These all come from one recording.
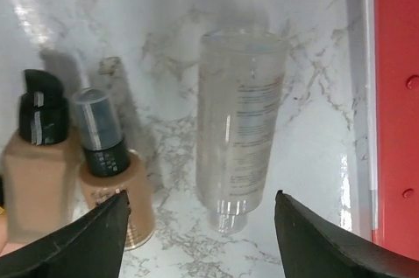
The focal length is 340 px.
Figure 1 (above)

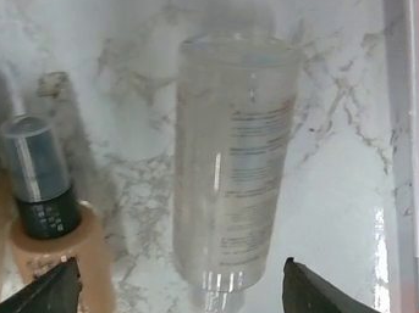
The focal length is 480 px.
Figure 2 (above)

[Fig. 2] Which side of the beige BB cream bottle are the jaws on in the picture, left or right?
right
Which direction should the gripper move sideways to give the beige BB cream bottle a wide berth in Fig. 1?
right
